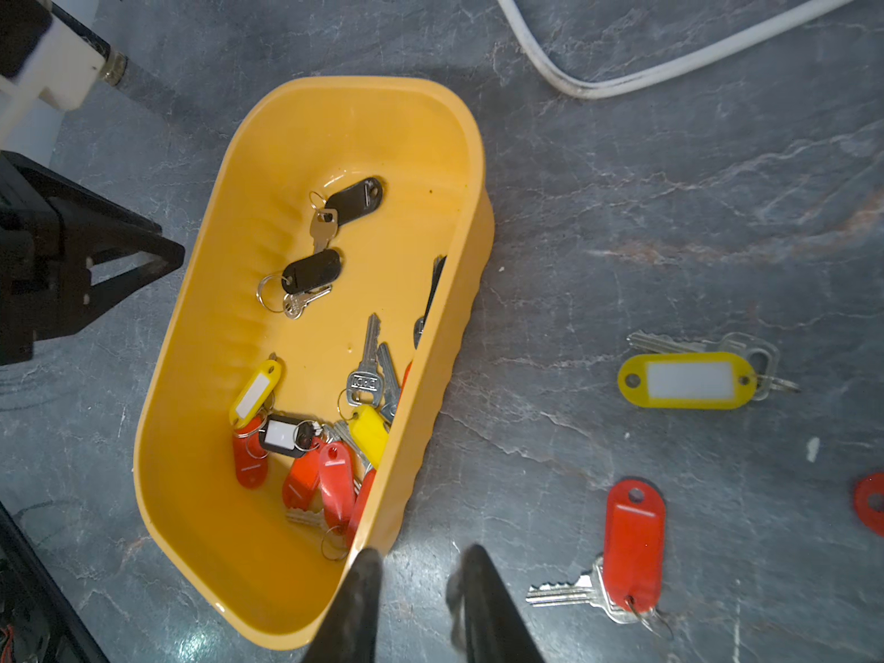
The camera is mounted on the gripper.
In its own frame, the gripper should go toward the yellow-tagged key at pixel <694, 379> by 114 mm to the right and 2 mm up.
In this image, the red-tagged key at pixel <634, 504> sits on the gripper's right.
Of the yellow tag at pixel <369, 433> and the yellow storage box at pixel <331, 131>, the fingertips are closer to the yellow tag.
Along where the gripper points, the separation between its tips and the yellow-tagged key at pixel <694, 379> is 75 mm.
